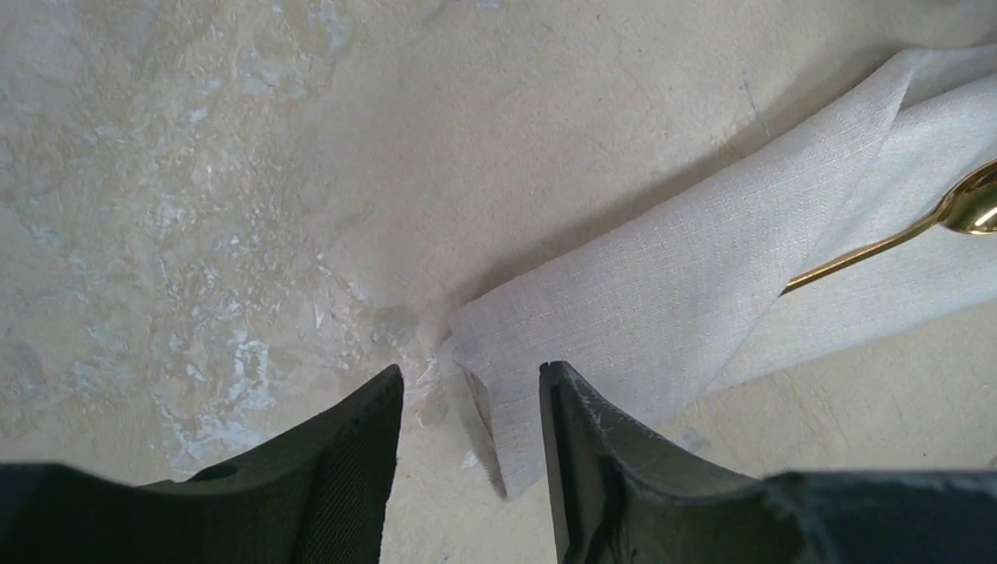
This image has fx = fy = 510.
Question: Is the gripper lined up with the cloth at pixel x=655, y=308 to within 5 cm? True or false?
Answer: False.

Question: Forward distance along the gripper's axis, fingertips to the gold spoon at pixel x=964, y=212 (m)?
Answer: Approximately 0.092 m.

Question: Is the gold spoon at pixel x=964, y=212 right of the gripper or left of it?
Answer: right

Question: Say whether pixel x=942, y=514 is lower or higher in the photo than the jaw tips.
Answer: In the photo, pixel x=942, y=514 appears lower than the jaw tips.

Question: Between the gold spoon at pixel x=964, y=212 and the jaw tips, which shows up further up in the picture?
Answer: In the picture, the gold spoon at pixel x=964, y=212 appears further up.

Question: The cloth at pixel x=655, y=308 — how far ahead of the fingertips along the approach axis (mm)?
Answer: 43 mm along the approach axis.

